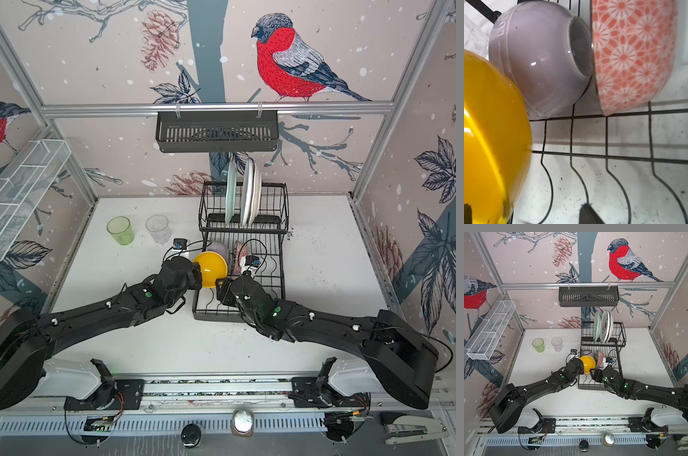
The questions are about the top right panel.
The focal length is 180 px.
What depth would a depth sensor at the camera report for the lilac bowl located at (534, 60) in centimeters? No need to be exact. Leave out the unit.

14

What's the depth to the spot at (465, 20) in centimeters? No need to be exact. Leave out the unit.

31

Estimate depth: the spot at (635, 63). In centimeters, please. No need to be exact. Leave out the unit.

12

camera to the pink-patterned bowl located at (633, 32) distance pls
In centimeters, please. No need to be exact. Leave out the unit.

12

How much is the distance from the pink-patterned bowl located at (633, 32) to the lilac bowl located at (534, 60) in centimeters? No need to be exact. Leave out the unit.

7

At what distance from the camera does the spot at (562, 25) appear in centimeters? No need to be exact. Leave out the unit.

15

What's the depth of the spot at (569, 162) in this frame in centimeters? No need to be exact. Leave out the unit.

22

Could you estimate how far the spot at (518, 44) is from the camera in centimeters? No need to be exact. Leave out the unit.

14

